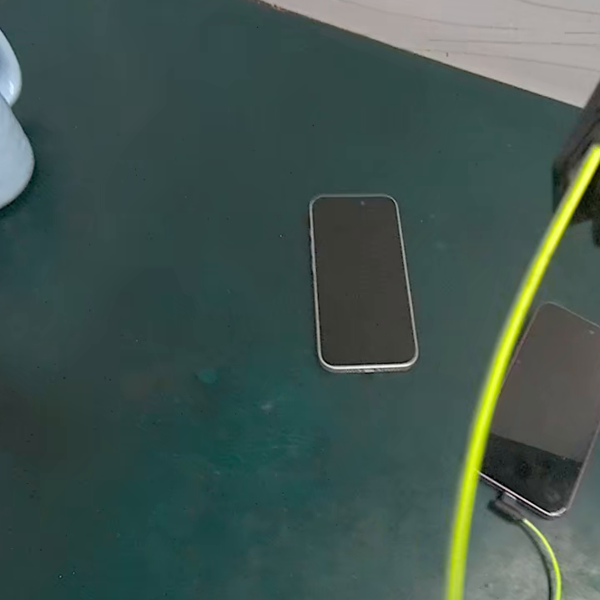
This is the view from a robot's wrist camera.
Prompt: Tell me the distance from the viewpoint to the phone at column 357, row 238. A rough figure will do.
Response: Approximately 44 cm.

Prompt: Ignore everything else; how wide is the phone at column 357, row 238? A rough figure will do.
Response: 7 cm or so.

